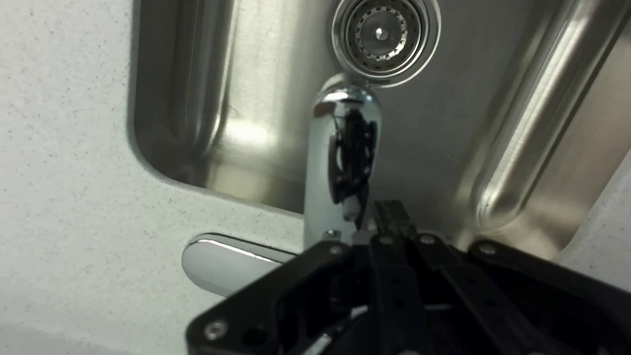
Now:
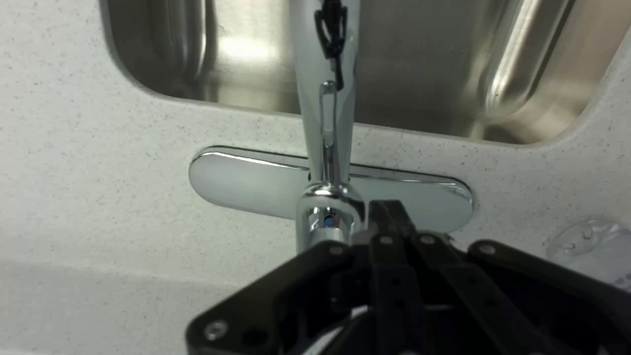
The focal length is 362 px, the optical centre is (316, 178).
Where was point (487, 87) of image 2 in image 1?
[479, 196]
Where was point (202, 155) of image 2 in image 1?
[198, 241]
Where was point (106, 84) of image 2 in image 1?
[118, 164]
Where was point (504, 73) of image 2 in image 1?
[495, 186]
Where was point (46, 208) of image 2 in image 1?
[31, 269]
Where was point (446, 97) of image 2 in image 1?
[439, 200]
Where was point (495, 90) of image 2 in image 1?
[486, 201]
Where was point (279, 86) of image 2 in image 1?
[282, 172]
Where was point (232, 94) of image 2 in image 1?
[236, 175]
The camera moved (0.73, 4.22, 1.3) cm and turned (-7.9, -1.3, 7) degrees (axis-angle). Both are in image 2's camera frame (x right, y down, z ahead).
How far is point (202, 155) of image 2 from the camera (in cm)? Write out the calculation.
In image 1: (198, 241)
Lens distortion: small
Corrected for the turn = (198, 241) rotated by (7.9, 1.3, -7) degrees = (214, 203)
Disparity in y = 203 - 155 = 48 px
Pixels from centre = 203 - 178 = 25 px
Depth = (focal length * move down - pixels from centre * move ahead) / disparity = (362 * 4.22 - 25 * 1.3) / 48 = (1527.64 - 32.5) / 48 = 1495.14 / 48 = 31.1 cm
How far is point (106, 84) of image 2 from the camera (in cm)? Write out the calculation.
In image 1: (118, 164)
Lens distortion: small
Corrected for the turn = (118, 164) rotated by (7.9, 1.3, -7) degrees = (123, 138)
Disparity in y = 138 - 84 = 54 px
Pixels from centre = 138 - 178 = -40 px
Depth = (focal length * move down - pixels from centre * move ahead) / disparity = (362 * 4.22 - (-40) * 1.3) / 54 = (1527.64 - (-52)) / 54 = 1579.64 / 54 = 29.3 cm
